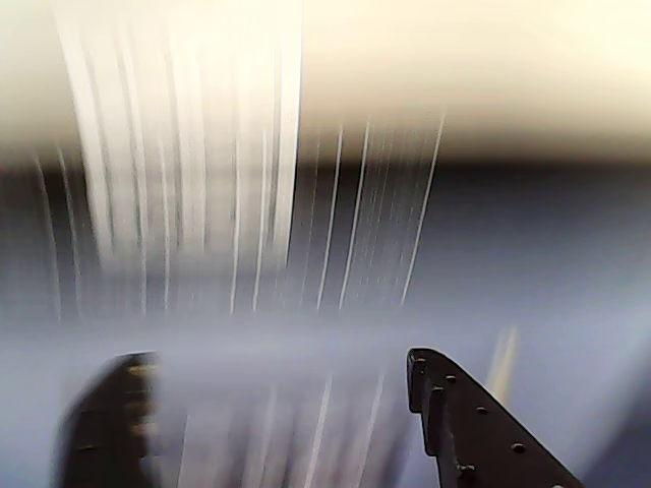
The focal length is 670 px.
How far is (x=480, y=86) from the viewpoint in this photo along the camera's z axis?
6.85 inches

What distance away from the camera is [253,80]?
6.29 inches

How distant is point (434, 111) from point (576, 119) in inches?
1.70

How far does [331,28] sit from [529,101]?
0.059m

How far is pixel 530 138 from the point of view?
0.607 feet

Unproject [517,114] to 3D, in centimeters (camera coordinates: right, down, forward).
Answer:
(4.6, -3.5, 18.0)

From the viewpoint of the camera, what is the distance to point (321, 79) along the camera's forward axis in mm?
163

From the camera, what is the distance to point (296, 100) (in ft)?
0.540

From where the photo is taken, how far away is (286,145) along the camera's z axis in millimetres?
170

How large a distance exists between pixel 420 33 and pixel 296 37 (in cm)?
3.1

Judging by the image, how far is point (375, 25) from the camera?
0.524ft

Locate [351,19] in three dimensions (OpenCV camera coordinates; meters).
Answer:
(0.001, -0.053, 0.158)

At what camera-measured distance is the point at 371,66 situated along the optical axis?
0.540 feet

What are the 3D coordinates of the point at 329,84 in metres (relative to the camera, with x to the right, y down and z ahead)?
(-0.005, -0.039, 0.165)

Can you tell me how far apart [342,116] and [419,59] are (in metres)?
0.024

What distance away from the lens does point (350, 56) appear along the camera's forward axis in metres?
0.162

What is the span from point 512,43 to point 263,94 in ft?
0.214
